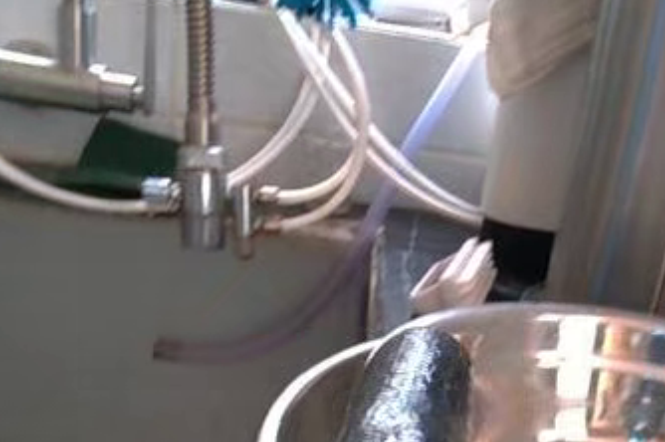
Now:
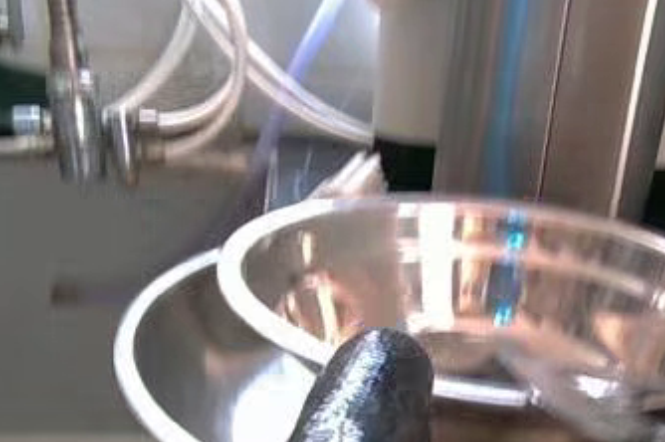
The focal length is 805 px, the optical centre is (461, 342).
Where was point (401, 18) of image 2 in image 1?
[522, 107]
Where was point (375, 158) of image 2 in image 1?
[487, 244]
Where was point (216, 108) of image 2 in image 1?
[333, 185]
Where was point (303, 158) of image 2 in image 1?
[409, 233]
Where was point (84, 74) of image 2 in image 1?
[214, 149]
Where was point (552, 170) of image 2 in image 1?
out of view
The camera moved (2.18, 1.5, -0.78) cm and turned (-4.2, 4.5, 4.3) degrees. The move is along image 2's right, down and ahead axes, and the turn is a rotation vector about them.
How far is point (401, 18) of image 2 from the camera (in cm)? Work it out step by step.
In image 1: (522, 107)
Lens distortion: small
With the camera's turn undone = (522, 107) rotated by (4.2, -4.5, -4.3) degrees = (439, 40)
Shift in x = 439 − 401 = 38 px
Pixels from centre = 439 − 461 = -22 px
Depth = (focal length × move right − pixels from centre × move ahead) / shift = (805 × 2.18 − (-22) × (-0.78)) / 38 = (1754.9 − 17.16) / 38 = 1737.74 / 38 = 45.7 cm
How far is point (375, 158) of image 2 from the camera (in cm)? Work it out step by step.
In image 1: (487, 244)
Lens distortion: small
With the camera's turn undone = (487, 244) rotated by (4.2, -4.5, -4.3) degrees = (414, 184)
Shift in x = 414 − 375 = 39 px
Pixels from centre = 414 − 461 = -47 px
Depth = (focal length × move right − pixels from centre × move ahead) / shift = (805 × 2.18 − (-47) × (-0.78)) / 39 = (1754.9 − 36.66) / 39 = 1718.24 / 39 = 44.1 cm
